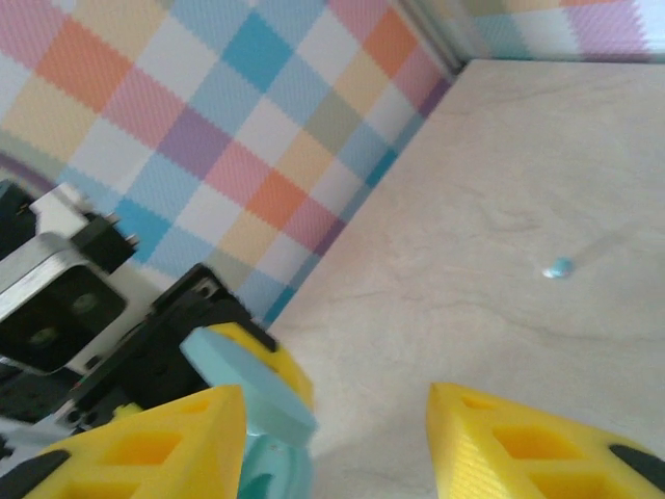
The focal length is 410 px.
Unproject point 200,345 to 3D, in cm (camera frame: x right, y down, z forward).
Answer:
(-4.3, 3.2, 13.9)

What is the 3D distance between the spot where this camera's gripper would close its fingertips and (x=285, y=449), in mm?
52

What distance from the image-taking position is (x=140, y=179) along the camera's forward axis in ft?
2.101

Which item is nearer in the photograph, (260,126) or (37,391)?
(37,391)

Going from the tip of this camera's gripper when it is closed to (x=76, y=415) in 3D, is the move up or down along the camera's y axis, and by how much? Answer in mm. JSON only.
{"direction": "down", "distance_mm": 40}

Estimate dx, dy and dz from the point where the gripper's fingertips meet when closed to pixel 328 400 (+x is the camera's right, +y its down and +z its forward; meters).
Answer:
(0.000, 0.185, 0.506)

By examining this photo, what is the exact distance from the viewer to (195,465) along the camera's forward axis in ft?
0.205

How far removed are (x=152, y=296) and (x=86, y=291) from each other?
53 millimetres

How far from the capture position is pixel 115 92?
58.2 centimetres

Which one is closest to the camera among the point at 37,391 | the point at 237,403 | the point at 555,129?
the point at 237,403

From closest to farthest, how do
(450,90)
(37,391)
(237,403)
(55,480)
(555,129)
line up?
(55,480) < (237,403) < (37,391) < (555,129) < (450,90)

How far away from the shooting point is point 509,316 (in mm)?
467

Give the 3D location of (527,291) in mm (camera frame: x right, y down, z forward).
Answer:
(229, 47, 466)

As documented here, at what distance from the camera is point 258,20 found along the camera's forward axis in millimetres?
624

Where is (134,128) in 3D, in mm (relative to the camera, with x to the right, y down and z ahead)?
(-290, -184, 610)

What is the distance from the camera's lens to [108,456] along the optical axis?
6.4 cm

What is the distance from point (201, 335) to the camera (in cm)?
14.3

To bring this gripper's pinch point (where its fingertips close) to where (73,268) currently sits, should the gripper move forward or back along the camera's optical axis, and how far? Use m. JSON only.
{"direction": "forward", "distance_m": 0.048}

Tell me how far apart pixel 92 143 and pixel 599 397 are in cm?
69.8

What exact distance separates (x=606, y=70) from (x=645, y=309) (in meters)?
0.335

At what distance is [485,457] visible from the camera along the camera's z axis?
0.060m

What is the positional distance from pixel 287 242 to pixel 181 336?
2.026 feet

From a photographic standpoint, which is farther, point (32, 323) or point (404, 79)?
point (404, 79)

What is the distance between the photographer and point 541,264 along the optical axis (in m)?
0.469

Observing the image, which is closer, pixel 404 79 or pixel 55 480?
pixel 55 480

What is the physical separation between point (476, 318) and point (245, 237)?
43.6 cm

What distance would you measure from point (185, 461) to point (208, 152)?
0.662m
